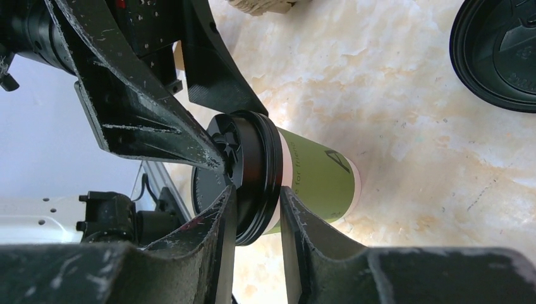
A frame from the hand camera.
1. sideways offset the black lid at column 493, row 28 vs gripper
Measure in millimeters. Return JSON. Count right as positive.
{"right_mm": 141}
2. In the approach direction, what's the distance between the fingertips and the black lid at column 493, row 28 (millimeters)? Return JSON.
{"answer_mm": 83}
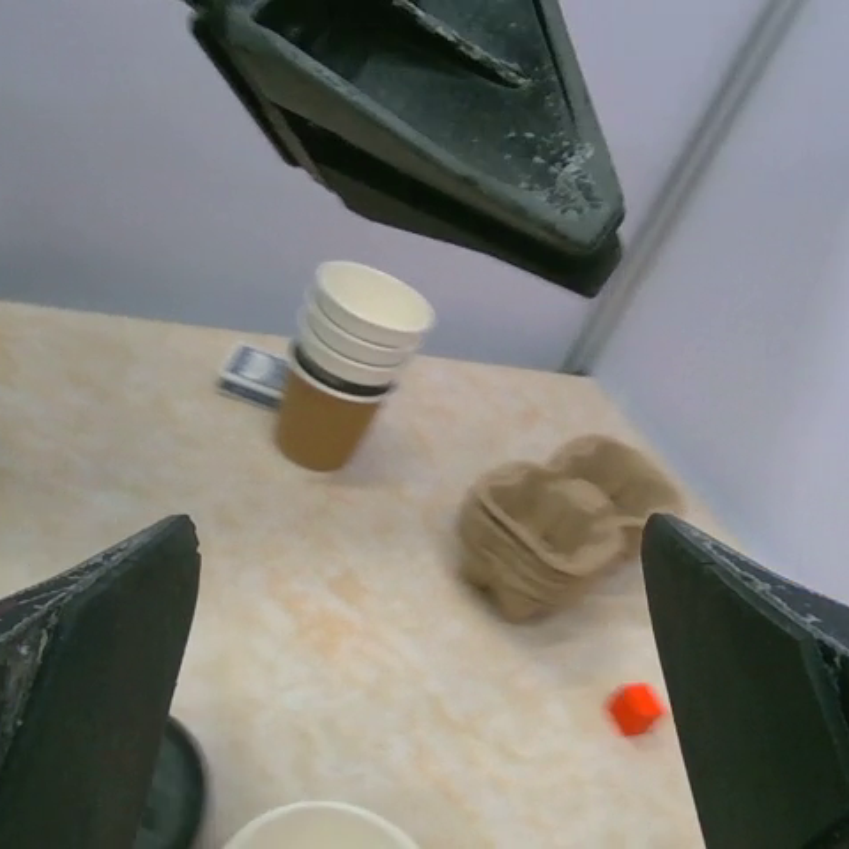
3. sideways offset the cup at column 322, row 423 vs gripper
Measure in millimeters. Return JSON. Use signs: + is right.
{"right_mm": -83}
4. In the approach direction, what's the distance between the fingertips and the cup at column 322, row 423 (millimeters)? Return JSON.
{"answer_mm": 292}
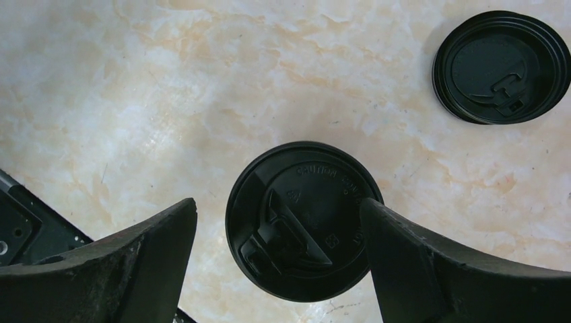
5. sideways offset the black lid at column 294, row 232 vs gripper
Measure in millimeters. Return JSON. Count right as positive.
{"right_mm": 8}
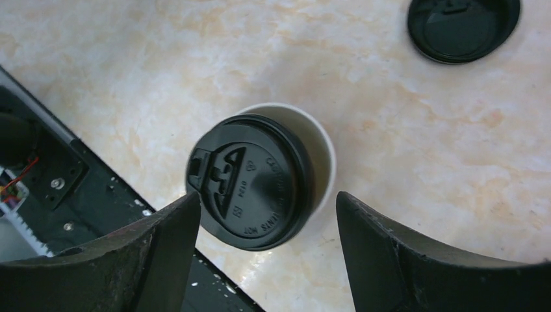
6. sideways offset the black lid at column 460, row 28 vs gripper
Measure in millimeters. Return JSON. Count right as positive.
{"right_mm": 183}
